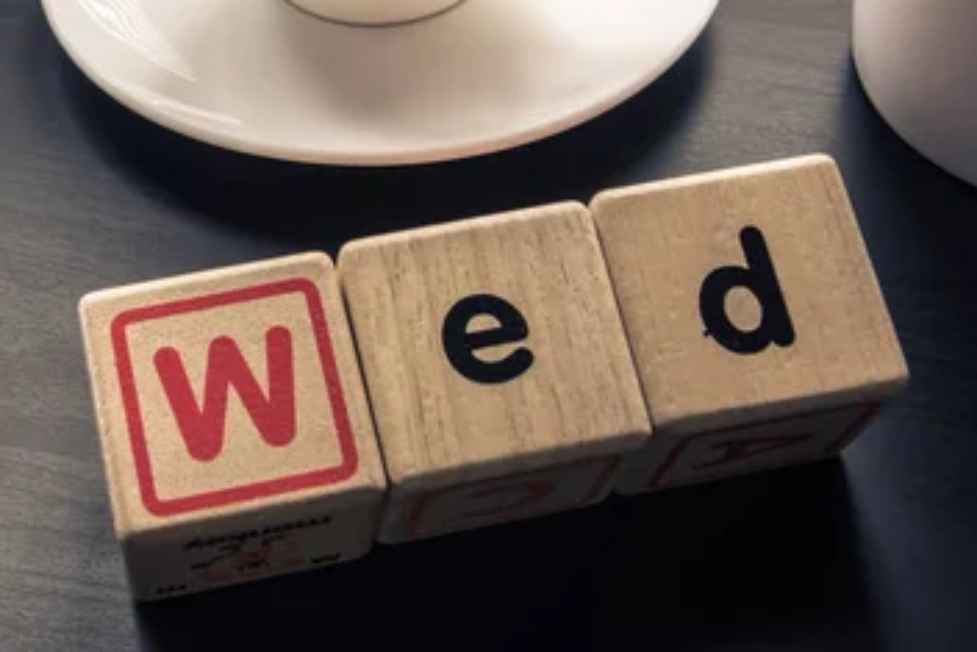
Can you tell how far the white saucer is from the camera? 514 mm
How wide do my fingers need to spread to hold the letter e cube seen at (x=492, y=367)? 46 mm
Report the depth value at the wooden cube seen at (x=231, y=425). 422 mm
Let me check the distance from the white saucer seen at (x=367, y=76) to the letter e cube seen at (x=492, y=367). 103 mm
